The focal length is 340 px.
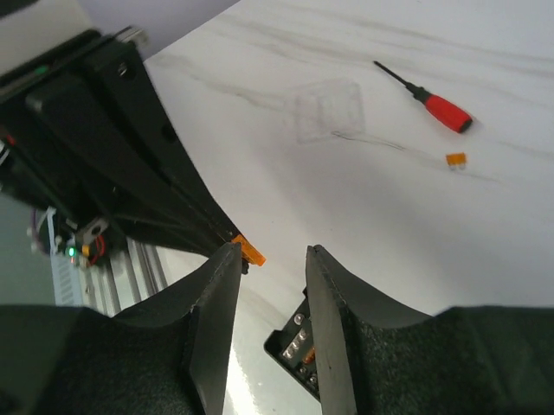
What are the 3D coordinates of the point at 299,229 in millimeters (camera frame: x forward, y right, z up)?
(392, 22, -23)

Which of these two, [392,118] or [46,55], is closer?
[46,55]

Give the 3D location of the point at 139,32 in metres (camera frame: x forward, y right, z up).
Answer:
(0.164, -0.068, 0.087)

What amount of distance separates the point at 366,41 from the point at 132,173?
447 mm

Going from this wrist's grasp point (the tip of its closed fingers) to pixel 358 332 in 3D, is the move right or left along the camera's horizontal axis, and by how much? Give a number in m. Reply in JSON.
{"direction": "right", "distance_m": 0.020}

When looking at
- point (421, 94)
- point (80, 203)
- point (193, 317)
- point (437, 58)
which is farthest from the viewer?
point (437, 58)

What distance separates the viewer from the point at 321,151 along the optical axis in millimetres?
429

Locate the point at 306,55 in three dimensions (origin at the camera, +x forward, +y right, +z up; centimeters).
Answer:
(51.4, 4.1, 23.4)

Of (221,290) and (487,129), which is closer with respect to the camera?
(221,290)

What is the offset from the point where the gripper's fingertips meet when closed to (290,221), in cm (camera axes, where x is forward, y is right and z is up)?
(25.1, 1.8, 0.4)

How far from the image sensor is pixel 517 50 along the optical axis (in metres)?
0.406

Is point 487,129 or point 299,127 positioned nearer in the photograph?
point 487,129

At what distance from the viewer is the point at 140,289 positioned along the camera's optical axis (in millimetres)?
422

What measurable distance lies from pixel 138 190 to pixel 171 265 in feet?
0.944

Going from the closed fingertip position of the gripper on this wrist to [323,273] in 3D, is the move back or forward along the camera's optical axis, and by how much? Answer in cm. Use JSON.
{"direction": "back", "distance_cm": 4.5}

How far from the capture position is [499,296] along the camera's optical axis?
0.305 metres

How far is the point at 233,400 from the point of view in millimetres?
334

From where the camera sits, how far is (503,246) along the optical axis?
0.321 metres

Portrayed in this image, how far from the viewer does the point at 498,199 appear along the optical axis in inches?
13.42

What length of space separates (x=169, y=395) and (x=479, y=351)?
54mm

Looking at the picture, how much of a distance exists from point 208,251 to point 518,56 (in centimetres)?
44.1

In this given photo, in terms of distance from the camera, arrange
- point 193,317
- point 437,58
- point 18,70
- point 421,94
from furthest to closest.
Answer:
point 437,58 → point 421,94 → point 18,70 → point 193,317

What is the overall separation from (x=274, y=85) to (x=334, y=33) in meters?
0.125

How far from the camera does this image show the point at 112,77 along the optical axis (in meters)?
0.142

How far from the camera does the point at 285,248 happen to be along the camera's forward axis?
0.387m

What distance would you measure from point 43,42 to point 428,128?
1.235 feet

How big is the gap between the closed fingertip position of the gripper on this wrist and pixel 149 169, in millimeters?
68
